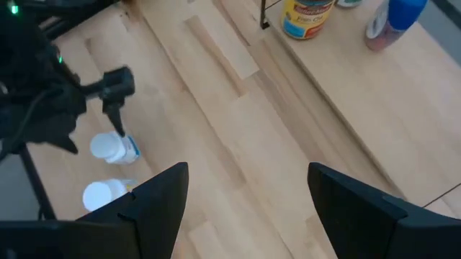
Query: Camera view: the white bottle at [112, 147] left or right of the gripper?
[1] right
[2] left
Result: 2
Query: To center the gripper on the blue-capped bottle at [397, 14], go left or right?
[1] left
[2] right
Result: 2
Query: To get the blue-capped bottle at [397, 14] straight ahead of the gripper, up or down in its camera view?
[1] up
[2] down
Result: 1
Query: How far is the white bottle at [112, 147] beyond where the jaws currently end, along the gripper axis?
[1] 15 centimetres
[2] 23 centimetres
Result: 2
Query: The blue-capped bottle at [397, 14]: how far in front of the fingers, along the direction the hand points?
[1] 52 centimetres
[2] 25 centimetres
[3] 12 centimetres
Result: 2
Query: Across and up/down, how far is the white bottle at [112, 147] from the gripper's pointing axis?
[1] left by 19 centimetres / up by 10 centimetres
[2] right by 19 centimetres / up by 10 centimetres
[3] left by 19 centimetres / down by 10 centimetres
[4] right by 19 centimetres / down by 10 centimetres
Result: 3
